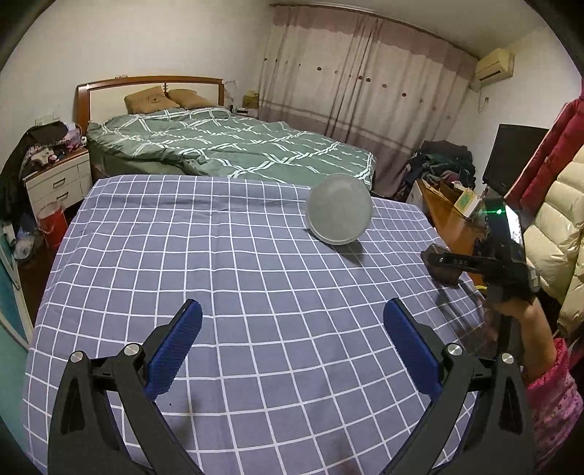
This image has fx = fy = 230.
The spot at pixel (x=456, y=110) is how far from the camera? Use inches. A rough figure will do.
Estimated at 77 in.

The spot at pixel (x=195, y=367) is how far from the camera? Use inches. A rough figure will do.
Estimated at 5 in.

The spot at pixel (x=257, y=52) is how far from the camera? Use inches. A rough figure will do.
Estimated at 98 in.

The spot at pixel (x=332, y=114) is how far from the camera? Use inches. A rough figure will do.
Estimated at 103 in.

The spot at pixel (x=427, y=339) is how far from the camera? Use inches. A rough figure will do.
Estimated at 3 in.

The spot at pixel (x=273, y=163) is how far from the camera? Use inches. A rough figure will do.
Estimated at 41 in.

